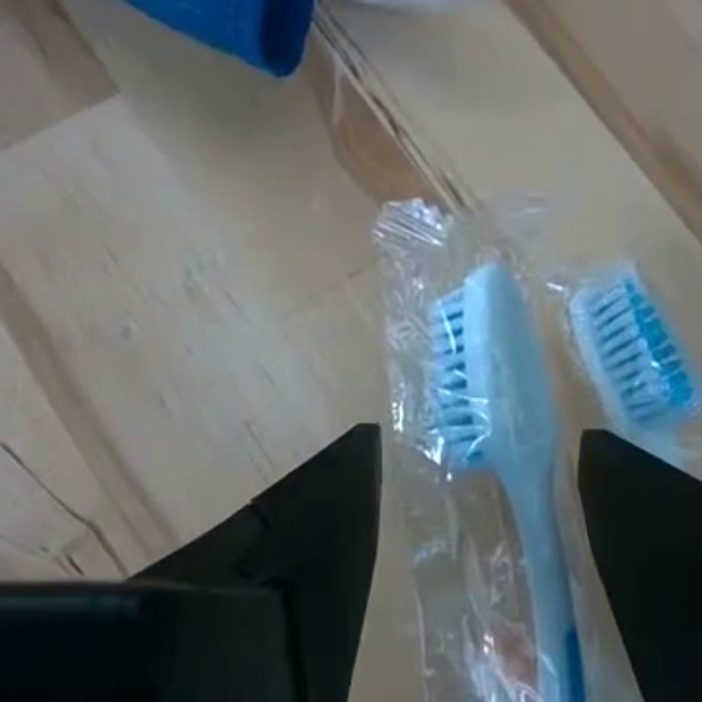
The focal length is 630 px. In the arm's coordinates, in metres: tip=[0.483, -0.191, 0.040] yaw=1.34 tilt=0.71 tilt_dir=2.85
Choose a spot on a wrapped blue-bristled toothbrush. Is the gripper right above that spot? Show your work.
Wrapped blue-bristled toothbrush: pixel (492, 422)
Going straight down, the gripper lands at: (482, 479)
Error right in the image: about 0.002 m
Error up in the image: about 0.010 m
Image right, in the arm's axes = (cos(yaw), sin(yaw)) = (cos(1.34), sin(1.34)) = (0.229, 0.973)
Image up, in the arm's axes = (-sin(yaw), cos(yaw)) = (-0.973, 0.229)
Move = error right * image right + error up * image up = 0.002 * (0.229, 0.973) + 0.010 * (-0.973, 0.229) = (-0.009, 0.004) m
Target = tip + move = (0.483, -0.191) + (-0.009, 0.004) = (0.474, -0.187) m
Distance to move = sqrt((-0.009)^2 + 0.004^2) = 0.010 m
Lined up (within 0.02 m)? 0.010 < 0.02, so yes
